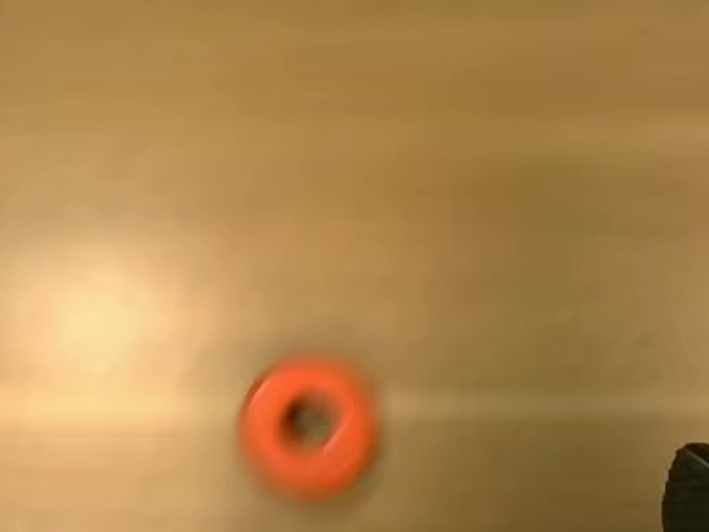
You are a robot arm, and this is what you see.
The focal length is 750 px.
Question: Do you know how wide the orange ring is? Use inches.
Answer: About 1.6 inches

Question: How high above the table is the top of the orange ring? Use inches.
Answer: About 0.8 inches

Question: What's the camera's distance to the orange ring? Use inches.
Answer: About 8.7 inches

